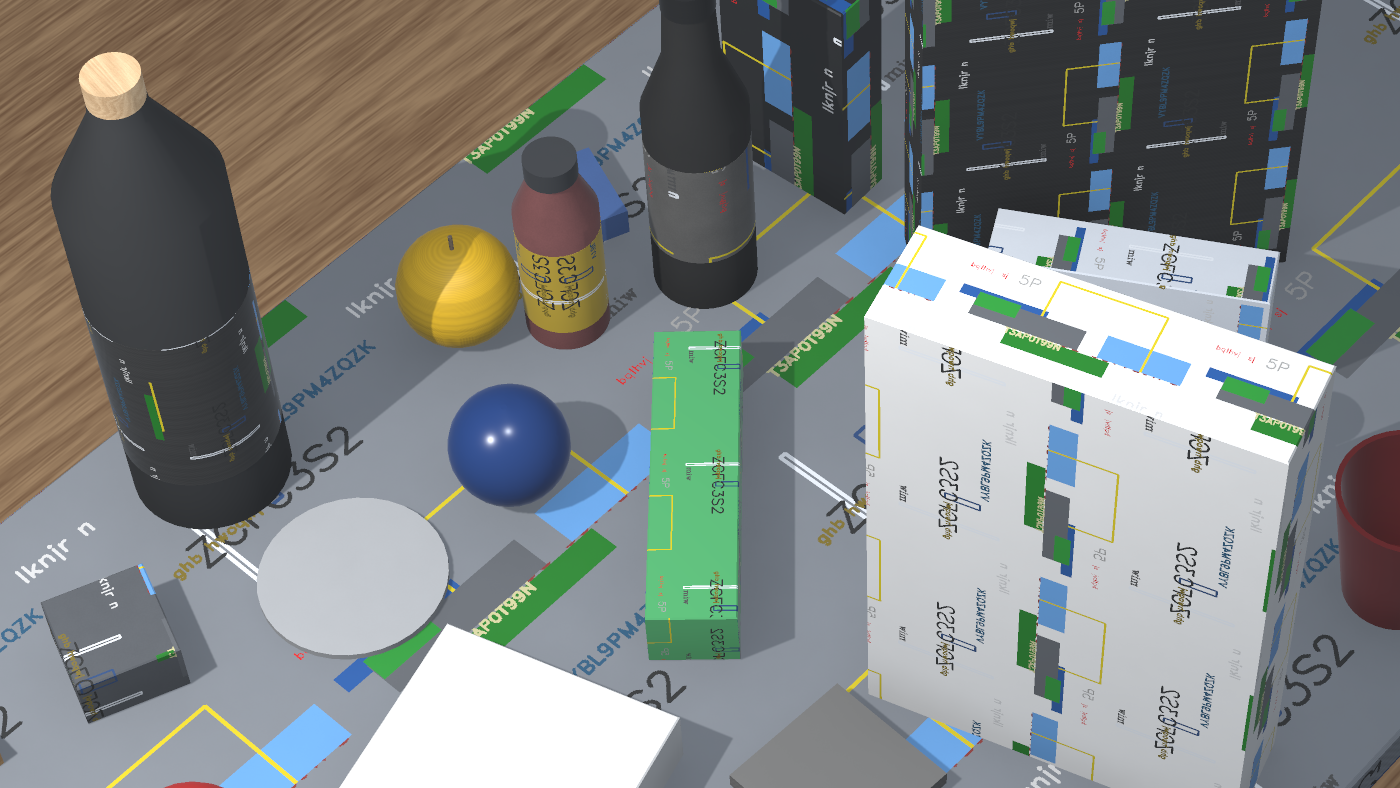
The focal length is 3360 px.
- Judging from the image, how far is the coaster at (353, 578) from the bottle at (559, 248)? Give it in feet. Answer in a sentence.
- Measured point to point, the coaster at (353, 578) and the bottle at (559, 248) are 0.7 feet apart.
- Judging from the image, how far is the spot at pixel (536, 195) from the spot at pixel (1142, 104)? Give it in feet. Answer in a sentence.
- Measured point to point, the spot at pixel (536, 195) and the spot at pixel (1142, 104) are 1.1 feet apart.
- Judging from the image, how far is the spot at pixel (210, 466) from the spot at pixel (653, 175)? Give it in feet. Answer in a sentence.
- Measured point to point, the spot at pixel (210, 466) and the spot at pixel (653, 175) are 0.9 feet apart.
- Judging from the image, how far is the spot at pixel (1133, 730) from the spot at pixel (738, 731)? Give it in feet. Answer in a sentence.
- Measured point to point, the spot at pixel (1133, 730) and the spot at pixel (738, 731) are 0.7 feet apart.
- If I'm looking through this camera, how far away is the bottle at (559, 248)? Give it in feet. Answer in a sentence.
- From the lens, the bottle at (559, 248) is about 6.0 feet away.
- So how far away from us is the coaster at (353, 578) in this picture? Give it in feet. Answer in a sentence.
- The range from the camera to the coaster at (353, 578) is 5.9 feet.
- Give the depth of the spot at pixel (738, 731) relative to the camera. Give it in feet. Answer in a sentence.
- Measured from the camera, the spot at pixel (738, 731) is 5.7 feet away.
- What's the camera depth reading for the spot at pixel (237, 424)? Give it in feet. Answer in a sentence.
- The scene depth at the spot at pixel (237, 424) is 5.8 feet.
